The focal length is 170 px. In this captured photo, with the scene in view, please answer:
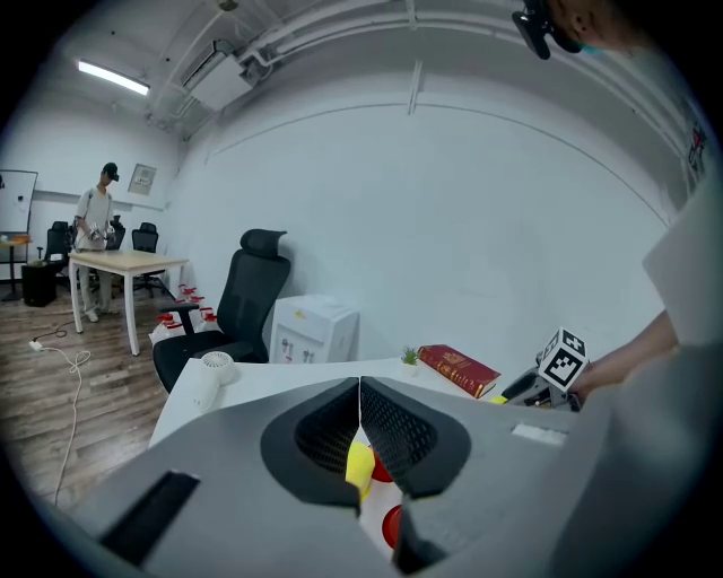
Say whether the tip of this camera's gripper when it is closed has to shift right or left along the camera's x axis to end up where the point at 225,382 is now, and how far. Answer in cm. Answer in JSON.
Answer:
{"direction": "left", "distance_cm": 28.1}

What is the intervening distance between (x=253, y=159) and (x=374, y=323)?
1716mm

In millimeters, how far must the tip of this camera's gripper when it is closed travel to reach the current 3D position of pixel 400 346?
787

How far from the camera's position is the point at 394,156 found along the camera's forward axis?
2.613 ft

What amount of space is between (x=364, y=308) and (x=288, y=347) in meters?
0.41

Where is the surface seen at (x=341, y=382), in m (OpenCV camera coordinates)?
(-0.012, 0.056, 0.098)

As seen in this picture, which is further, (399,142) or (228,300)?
(228,300)

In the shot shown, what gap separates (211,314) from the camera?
1.00 m

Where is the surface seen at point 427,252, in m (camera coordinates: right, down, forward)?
(0.316, -0.190, 0.779)

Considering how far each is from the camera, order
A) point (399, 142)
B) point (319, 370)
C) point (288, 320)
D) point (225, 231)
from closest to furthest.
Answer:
point (319, 370), point (288, 320), point (399, 142), point (225, 231)

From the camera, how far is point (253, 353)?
837 mm

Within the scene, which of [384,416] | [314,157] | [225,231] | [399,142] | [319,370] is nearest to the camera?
[384,416]

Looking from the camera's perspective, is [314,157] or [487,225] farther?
[314,157]

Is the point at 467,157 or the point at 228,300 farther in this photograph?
the point at 228,300

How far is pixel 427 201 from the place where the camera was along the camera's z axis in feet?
2.51

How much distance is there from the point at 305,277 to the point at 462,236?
2.874ft

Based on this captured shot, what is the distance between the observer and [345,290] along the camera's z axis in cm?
91.9

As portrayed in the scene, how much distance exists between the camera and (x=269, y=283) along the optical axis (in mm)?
837

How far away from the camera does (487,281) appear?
698 mm

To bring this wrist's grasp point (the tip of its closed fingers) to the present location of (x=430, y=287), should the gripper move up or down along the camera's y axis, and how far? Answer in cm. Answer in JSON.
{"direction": "up", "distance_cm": 7.5}

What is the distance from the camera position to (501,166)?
2.055 ft

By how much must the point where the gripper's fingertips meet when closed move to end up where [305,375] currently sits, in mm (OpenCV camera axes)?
(-146, 153, 278)

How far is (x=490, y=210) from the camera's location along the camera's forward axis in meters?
0.67

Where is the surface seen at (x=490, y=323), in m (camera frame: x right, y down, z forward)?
(0.617, 0.151, 0.699)

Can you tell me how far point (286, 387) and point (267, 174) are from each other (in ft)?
4.87

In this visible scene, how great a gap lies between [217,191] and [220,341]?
159.0 cm

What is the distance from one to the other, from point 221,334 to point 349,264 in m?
0.95
